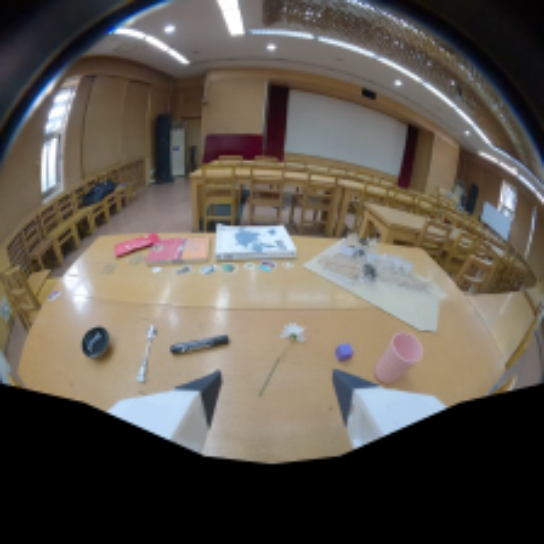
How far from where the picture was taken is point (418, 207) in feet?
7.520

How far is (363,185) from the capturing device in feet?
7.963

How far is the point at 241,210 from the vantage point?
112.84 inches

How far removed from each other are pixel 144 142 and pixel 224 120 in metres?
2.288

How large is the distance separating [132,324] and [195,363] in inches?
8.25

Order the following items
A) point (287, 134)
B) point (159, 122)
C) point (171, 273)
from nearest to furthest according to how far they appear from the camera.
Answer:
1. point (171, 273)
2. point (159, 122)
3. point (287, 134)

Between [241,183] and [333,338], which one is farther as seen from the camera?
[241,183]

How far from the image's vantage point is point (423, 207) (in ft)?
7.533

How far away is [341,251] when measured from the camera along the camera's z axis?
2.718 ft

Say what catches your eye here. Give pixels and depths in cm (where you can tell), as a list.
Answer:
- purple cap (346, 353): 41.8 cm
- white-and-blue book (256, 241): 77.0 cm
- pink package (137, 246): 72.4 cm
- silver spoon (146, 350): 39.3 cm
- clear plastic sheet (377, 278)
- wooden table (110, 304): 47.9 cm

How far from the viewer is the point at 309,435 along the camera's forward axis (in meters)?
0.289

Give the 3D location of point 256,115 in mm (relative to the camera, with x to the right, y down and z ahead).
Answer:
(-438, -4361, 4626)

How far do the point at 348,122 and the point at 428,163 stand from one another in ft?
10.476

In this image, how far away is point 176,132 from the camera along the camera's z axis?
4.750 meters

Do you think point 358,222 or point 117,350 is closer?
point 117,350

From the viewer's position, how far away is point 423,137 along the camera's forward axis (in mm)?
4808

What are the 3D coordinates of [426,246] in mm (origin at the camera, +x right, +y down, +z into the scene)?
(1276, -224, 1408)

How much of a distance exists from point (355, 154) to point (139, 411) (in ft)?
25.340
